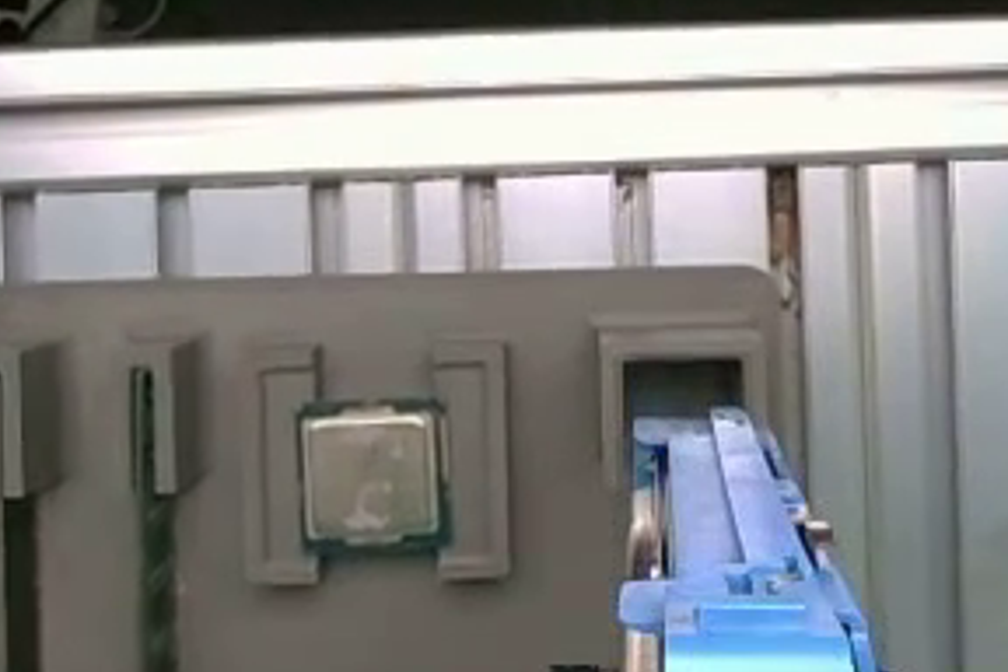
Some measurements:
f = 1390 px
**Question:** Applying a synthetic depth-of-field filter focused right near the lens, which would lose more detail, the disk or the processor chip at (376, 481)?
**Answer:** The processor chip

**Question:** Would moving the processor chip at (376, 481) rightward in the camera view bring it horizontally closer to the disk?
**Answer:** Yes

**Question:** Is the disk more or less of a hazard to an arm working on the right side of the view than to one on the left?
**Answer:** More

**Question:** With view-space z negative in front of the camera, would the processor chip at (376, 481) or the disk have a z of smaller magnitude? Answer the disk or the processor chip at (376, 481).
**Answer:** The disk

